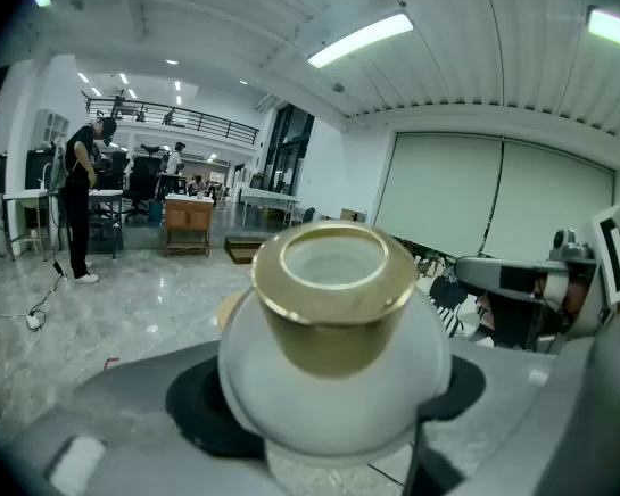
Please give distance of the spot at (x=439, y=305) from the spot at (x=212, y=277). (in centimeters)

246.1 cm

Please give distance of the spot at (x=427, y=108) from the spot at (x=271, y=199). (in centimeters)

309.6 cm

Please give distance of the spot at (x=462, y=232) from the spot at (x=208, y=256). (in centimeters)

337.4 cm

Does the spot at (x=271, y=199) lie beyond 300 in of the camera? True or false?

false

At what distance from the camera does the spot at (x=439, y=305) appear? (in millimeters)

1498 mm

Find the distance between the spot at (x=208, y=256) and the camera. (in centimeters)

216.3 cm

